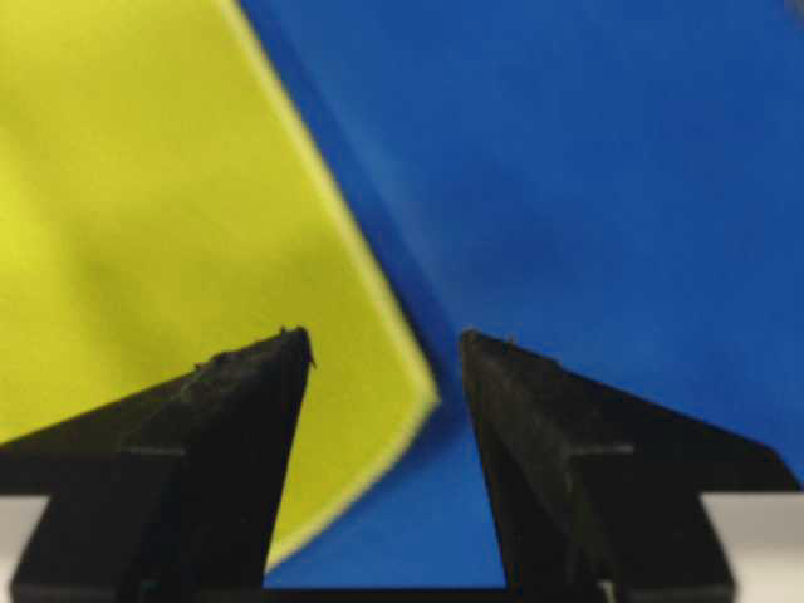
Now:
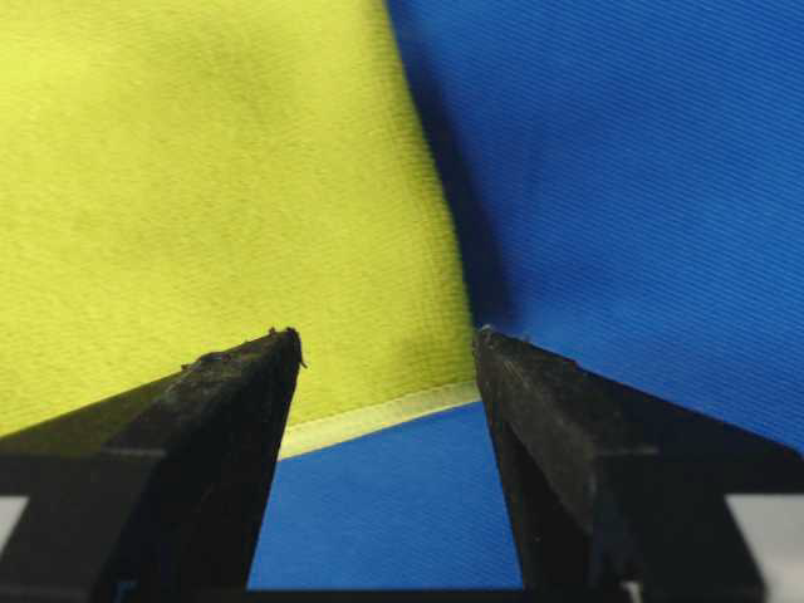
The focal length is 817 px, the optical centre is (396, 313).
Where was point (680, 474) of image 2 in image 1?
on the gripper
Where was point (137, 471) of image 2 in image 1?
on the gripper
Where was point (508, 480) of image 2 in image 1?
on the gripper
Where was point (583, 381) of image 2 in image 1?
on the gripper
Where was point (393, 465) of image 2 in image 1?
out of view
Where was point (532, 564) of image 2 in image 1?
on the gripper
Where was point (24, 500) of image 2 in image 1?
on the gripper
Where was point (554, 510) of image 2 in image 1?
on the gripper
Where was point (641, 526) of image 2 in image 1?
on the gripper
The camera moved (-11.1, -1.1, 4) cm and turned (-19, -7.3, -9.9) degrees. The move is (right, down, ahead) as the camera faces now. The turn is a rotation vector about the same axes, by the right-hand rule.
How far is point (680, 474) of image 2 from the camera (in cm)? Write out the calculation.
Same point in image 1: it moves with the camera, so can't triangulate
Depth by eye ≈ 8.1 cm
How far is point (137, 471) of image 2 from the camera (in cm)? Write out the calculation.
Same point in image 1: it moves with the camera, so can't triangulate
Depth by eye ≈ 8.4 cm
